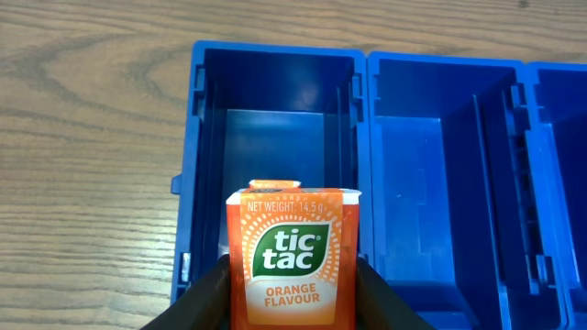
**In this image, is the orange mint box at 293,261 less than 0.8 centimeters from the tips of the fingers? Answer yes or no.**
no

